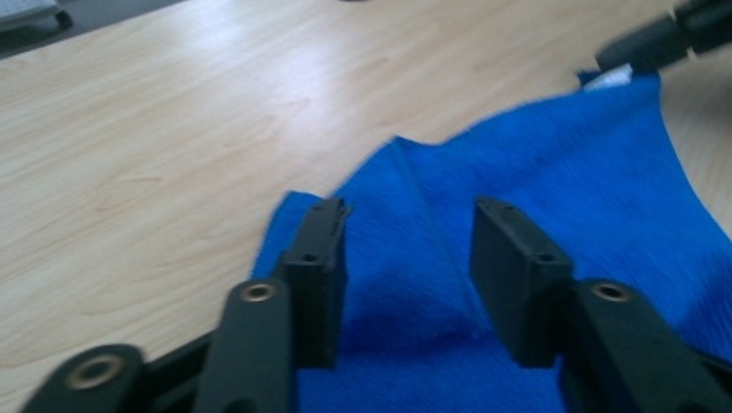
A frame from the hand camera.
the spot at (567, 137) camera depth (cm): 21
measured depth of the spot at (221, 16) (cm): 32
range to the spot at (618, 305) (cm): 6
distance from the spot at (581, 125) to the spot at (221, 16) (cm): 28
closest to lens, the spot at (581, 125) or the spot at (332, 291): spot at (332, 291)
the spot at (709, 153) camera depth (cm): 22
